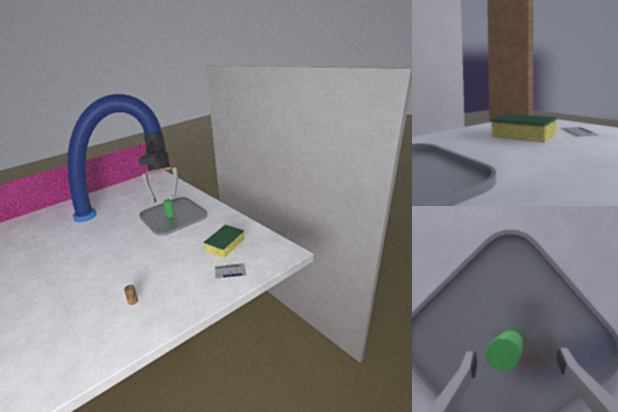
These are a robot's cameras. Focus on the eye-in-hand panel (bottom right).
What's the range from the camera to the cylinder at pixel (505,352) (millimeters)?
161
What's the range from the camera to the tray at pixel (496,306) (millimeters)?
229
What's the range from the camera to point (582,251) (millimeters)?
226
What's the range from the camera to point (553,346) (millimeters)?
222
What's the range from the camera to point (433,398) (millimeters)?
235
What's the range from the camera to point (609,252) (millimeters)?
224
